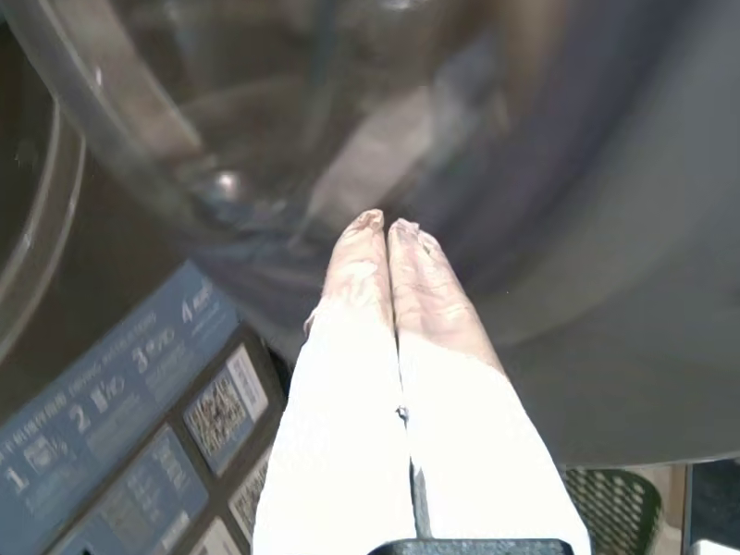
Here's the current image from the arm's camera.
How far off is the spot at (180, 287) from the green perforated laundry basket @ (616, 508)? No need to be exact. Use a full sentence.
A straight line from the green perforated laundry basket @ (616, 508) to the spot at (180, 287) would be 1186 millimeters long.
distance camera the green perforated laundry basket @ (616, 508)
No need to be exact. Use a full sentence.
The range from the camera to the green perforated laundry basket @ (616, 508) is 1354 millimeters.
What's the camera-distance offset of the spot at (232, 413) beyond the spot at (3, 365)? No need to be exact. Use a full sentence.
Taking the spot at (3, 365) as the reference, the spot at (232, 413) is farther away by 220 millimeters.
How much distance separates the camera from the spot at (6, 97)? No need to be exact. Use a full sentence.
From the lens, the spot at (6, 97) is about 404 millimeters away.
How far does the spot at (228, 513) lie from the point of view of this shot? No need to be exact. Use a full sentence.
In this image, the depth of the spot at (228, 513) is roughly 618 millimeters.
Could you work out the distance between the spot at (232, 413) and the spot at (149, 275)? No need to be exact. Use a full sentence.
The estimated distance from the spot at (149, 275) to the spot at (232, 413) is 185 millimeters.
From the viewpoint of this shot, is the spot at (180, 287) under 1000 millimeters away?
Yes
